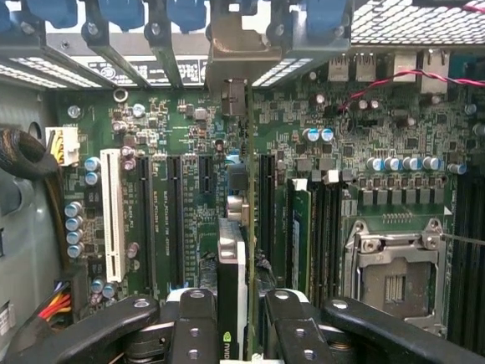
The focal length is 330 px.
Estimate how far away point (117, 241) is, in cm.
21.2
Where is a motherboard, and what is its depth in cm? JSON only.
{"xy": [355, 182], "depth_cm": 22.9}
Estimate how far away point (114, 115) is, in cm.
21.6
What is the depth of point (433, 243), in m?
0.233
